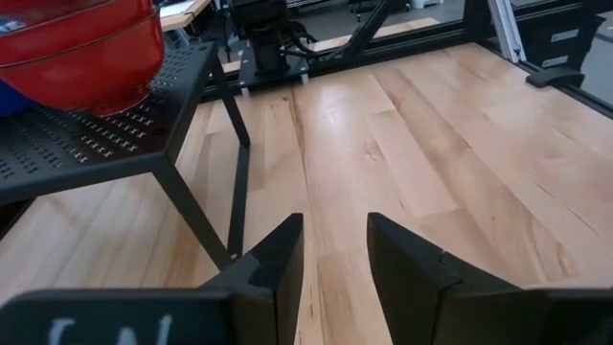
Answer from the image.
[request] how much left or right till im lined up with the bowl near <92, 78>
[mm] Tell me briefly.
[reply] Approximately 152 mm to the left.
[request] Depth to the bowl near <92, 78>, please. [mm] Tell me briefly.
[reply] About 200 mm from the camera.
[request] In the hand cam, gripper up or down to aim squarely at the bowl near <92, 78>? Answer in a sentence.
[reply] It's up.
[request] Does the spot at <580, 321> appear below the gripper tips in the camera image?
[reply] Yes.
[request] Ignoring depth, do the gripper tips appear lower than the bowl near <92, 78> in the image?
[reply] Yes.
